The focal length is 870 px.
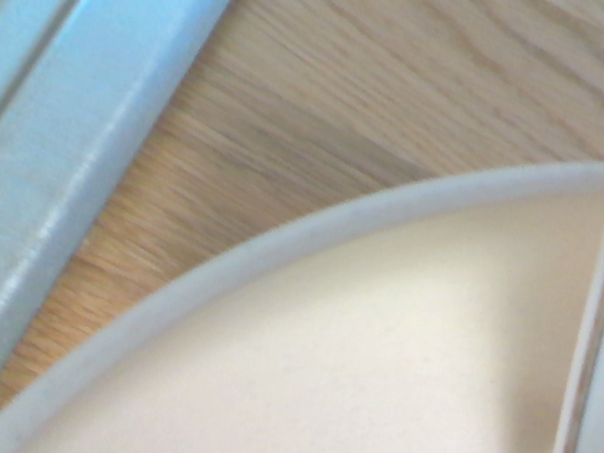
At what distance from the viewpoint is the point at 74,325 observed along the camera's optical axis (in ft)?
0.604

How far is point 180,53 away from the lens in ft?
0.623

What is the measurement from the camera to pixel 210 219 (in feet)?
0.617

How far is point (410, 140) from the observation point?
0.627 feet

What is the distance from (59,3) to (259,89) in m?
0.045

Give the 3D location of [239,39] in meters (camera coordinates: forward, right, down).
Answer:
(0.194, -0.014, -0.041)

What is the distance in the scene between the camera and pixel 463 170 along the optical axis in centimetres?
19.0

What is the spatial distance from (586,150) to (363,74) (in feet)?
0.171

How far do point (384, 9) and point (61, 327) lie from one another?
0.098 metres

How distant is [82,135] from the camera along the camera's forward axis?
0.185m

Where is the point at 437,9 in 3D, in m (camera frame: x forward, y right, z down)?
(0.196, 0.030, -0.049)

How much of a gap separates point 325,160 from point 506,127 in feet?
0.134

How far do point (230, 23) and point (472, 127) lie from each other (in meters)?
0.058

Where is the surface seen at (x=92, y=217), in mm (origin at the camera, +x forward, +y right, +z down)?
(186, -43, -2)

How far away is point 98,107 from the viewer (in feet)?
0.611

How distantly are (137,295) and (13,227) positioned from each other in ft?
0.091

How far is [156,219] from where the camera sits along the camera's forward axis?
18.8 cm

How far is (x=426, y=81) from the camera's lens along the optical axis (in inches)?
7.60
